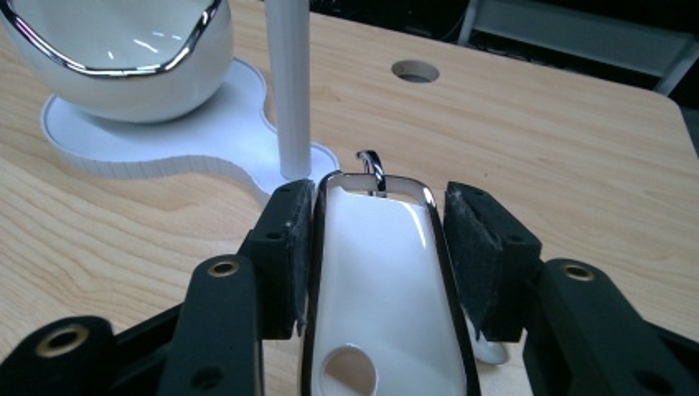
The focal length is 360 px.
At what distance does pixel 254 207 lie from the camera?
233 millimetres

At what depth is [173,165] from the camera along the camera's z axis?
0.246 m

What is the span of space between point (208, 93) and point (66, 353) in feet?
0.770

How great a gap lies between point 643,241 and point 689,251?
27mm

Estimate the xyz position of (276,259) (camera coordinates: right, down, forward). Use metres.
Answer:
(-0.015, 0.013, 0.073)

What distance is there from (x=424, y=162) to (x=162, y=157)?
0.186 meters

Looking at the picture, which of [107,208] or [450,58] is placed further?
[450,58]

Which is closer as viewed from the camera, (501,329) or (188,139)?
(501,329)

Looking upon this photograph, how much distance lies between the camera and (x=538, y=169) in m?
0.273

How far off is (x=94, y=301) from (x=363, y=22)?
77.40 inches

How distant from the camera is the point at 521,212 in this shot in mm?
242

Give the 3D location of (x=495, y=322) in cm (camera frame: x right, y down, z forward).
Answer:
(3.2, 2.7, 7.7)

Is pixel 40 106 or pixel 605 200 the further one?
pixel 40 106

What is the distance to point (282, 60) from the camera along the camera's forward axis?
0.182 m

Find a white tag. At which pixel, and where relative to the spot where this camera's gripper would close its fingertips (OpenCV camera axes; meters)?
[379, 273], offset (-0.001, 0.012, -0.023)

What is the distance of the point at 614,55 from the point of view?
1327 mm

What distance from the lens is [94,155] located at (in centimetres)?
24.0

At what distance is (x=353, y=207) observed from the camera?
0.346 feet
